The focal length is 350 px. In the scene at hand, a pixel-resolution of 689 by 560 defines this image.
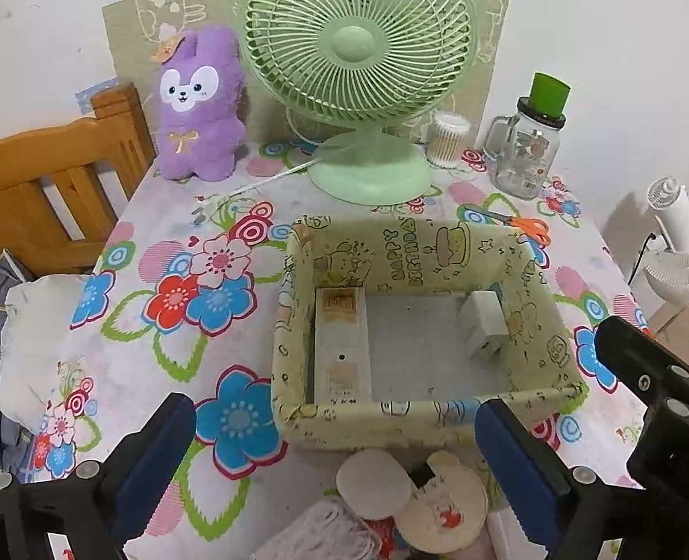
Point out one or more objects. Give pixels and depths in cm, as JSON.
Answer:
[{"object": "yellow box", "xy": [420, 421], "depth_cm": 17.3}, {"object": "small white adapter", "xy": [483, 324], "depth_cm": 27.5}, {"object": "long white power strip", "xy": [341, 344], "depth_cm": 27.7}]

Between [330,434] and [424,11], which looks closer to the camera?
[330,434]

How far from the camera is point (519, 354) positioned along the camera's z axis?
0.838 feet

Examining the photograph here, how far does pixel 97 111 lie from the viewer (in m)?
0.400

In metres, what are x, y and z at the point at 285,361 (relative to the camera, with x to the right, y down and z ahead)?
(-0.033, 0.046, 0.191)

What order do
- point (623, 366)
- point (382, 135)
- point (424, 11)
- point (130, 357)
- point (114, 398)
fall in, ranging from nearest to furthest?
1. point (623, 366)
2. point (424, 11)
3. point (114, 398)
4. point (130, 357)
5. point (382, 135)

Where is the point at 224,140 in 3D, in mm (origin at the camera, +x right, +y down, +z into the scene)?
(-160, -191, 428)

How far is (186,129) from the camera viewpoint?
1.307 ft

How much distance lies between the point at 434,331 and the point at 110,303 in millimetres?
341

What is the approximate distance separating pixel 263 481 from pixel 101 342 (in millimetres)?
219

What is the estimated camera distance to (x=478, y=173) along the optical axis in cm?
50.2

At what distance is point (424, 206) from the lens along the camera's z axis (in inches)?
17.21

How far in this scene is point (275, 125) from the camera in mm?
518

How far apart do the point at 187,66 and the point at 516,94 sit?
0.508 metres

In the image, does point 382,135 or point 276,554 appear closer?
point 276,554

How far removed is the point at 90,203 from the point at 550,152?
2.623 ft

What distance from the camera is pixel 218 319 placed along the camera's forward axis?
1.046 feet

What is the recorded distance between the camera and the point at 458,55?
0.851 feet
